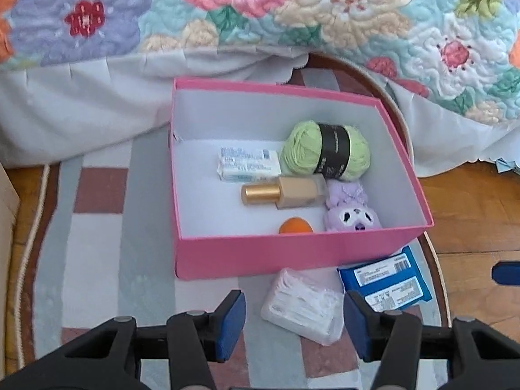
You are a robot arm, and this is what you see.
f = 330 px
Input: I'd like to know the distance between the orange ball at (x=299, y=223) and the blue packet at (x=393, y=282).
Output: Around 149 mm.
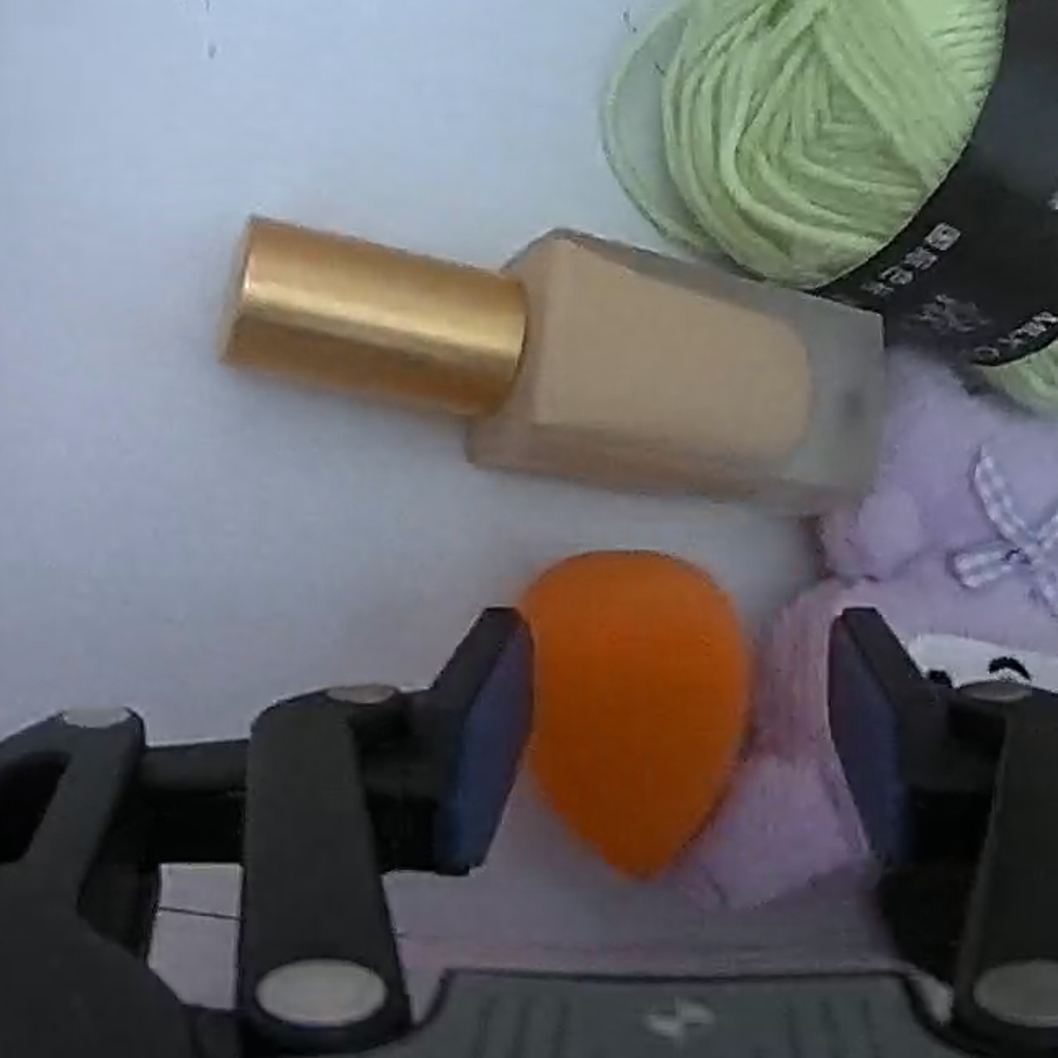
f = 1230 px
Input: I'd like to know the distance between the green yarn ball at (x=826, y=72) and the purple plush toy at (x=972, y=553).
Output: Around 89 mm.
